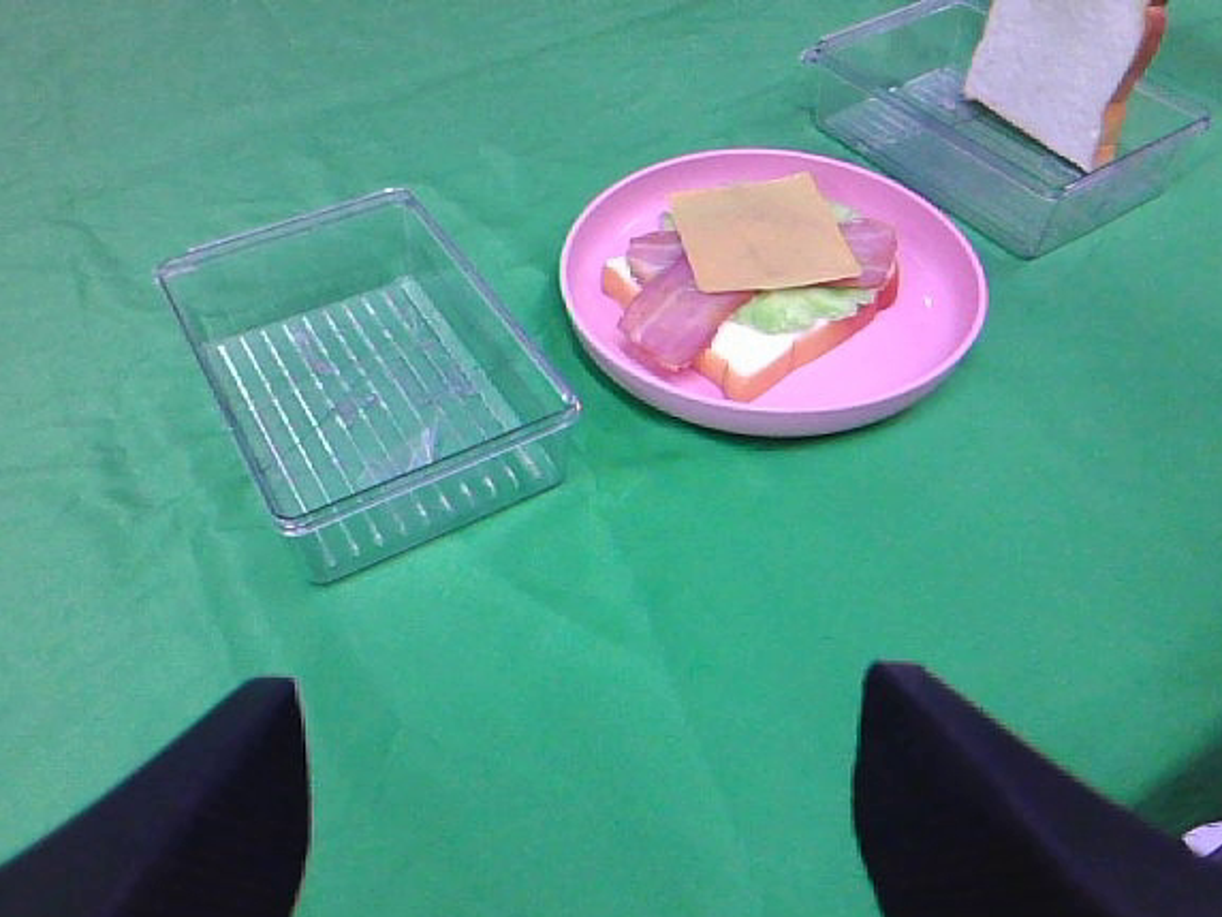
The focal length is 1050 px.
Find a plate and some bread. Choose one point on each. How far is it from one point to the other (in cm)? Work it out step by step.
Plate: pixel (917, 340), depth ≈ 52.8 cm
Bread: pixel (1056, 69), depth ≈ 62.8 cm
Gap across the image ≈ 20.5 cm
Depth gap = 62.8 − 52.8 = 10.0 cm
Straight-line distance = √(gap across the image² + depth gap²) = √(20.5² + 10.0²) = 22.8 cm
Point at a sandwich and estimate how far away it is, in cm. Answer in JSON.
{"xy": [757, 276], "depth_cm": 52.1}
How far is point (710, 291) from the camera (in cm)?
51.5
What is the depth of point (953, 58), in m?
0.718
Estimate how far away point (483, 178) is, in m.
0.642
